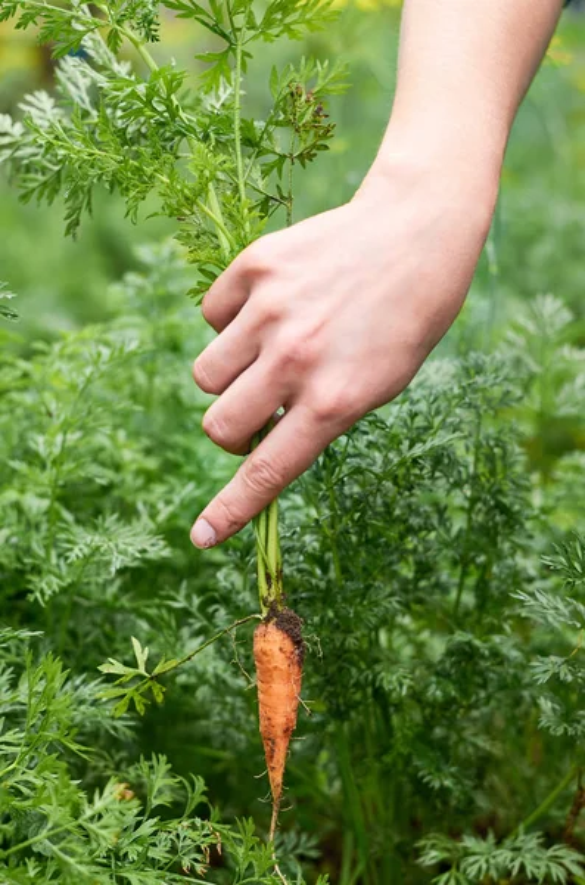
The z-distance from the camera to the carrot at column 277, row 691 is 70.1cm.
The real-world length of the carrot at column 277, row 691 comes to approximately 10.5cm.
